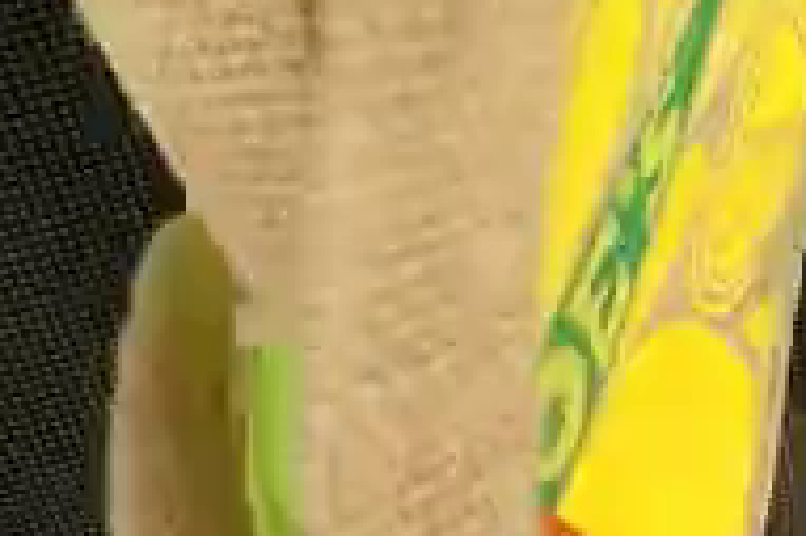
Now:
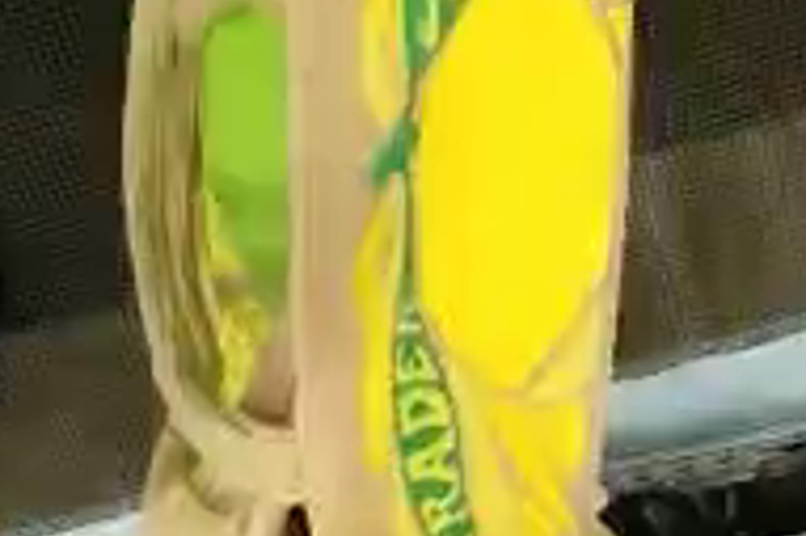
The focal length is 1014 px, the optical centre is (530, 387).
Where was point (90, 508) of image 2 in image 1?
out of view
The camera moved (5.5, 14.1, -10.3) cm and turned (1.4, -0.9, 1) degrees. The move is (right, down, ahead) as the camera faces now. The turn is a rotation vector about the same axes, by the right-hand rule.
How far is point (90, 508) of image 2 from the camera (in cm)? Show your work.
Match in image 1: out of view, so can't triangulate
Depth ≈ 56.8 cm
